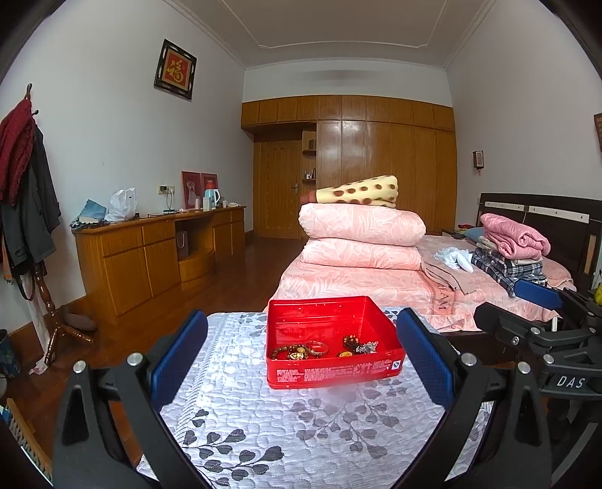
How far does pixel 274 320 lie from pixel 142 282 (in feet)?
4.532

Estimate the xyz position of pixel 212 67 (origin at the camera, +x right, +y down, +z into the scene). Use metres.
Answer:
(-1.305, -2.601, 2.396)

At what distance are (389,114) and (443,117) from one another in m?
0.949

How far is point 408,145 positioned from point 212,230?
10.009ft

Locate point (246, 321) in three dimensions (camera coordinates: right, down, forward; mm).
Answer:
(-141, 186, 547)

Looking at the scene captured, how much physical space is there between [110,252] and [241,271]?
1.440m

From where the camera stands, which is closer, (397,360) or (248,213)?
(397,360)

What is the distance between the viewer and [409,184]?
10.617ft

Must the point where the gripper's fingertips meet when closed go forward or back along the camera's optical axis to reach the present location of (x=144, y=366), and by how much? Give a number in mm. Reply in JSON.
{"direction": "back", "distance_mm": 70}

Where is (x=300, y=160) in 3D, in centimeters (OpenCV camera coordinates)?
(-3.6, -155.5, 396.7)

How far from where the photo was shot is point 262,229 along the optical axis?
14.315 ft

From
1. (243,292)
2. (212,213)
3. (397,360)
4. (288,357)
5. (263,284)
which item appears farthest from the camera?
(212,213)

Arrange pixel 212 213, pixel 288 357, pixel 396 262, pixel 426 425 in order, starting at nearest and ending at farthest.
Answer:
pixel 426 425 → pixel 288 357 → pixel 396 262 → pixel 212 213

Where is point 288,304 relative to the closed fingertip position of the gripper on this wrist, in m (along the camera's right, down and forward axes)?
(-0.035, 0.101, 0.408)

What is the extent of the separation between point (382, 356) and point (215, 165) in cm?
327.8

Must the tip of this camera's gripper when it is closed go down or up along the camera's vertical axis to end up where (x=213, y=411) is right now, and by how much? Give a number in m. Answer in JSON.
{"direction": "down", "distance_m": 0.213}

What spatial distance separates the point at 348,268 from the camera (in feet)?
3.731

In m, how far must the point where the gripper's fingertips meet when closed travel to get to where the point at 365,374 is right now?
0.298

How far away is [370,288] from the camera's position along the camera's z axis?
0.933 meters

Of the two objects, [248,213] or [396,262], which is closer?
[396,262]

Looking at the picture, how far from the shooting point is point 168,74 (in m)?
1.676

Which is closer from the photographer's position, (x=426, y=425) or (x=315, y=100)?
(x=426, y=425)

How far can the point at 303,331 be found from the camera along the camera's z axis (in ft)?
1.683

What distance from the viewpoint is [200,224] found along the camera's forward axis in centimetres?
229.0

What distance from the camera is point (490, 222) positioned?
3.338ft

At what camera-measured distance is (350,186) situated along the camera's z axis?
117.4 cm

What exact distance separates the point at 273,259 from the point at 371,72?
346.4 cm
